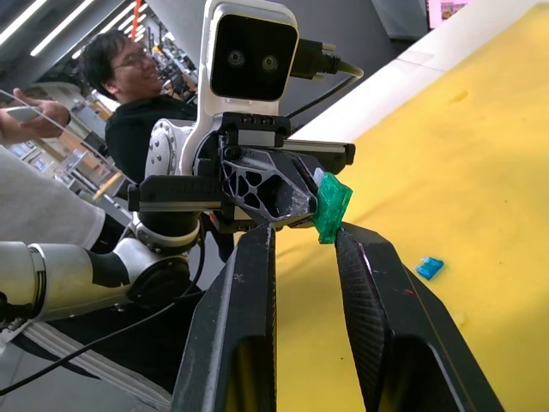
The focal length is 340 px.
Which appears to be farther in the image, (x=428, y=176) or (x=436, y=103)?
(x=436, y=103)

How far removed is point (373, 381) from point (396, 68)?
0.567 meters

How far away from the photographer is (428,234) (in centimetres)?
28.2

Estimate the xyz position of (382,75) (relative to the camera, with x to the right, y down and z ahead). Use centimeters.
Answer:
(17.5, -21.4, 55.8)

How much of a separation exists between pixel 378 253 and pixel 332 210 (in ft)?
0.067

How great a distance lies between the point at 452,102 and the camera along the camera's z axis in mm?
375

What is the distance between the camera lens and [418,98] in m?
0.431

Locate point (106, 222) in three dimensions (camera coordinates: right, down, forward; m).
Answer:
(-0.456, 0.050, 0.891)

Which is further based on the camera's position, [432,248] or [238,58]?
[432,248]

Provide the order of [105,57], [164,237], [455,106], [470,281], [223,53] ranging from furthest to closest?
[105,57] → [455,106] → [164,237] → [470,281] → [223,53]

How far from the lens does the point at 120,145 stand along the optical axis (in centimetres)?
95.6

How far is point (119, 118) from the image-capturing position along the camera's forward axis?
956 millimetres

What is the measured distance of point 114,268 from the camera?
0.318 meters

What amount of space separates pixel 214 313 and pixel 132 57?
3.555 feet

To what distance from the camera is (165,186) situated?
0.162m

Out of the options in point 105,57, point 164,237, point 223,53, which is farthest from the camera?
point 105,57

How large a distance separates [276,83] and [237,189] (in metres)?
0.063

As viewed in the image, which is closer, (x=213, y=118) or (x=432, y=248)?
(x=213, y=118)

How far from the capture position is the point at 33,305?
0.270 m

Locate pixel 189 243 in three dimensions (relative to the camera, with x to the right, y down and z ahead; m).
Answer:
(-0.084, 0.037, 0.320)

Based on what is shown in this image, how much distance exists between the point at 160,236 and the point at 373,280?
0.874 ft

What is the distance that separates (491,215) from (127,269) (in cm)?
32.3

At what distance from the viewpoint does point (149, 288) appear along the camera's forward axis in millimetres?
326
